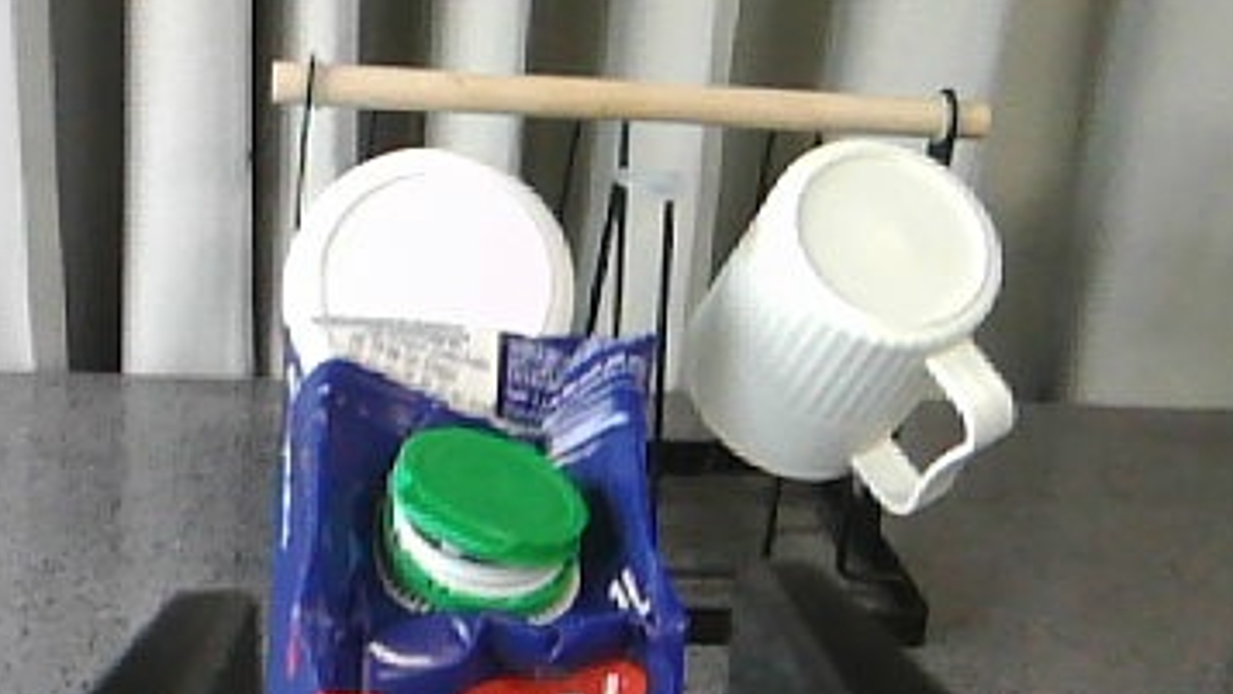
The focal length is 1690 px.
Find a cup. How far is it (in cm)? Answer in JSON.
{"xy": [847, 305], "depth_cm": 50.7}
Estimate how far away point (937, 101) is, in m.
0.575
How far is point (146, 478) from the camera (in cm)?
64.7
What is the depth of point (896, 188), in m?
0.530
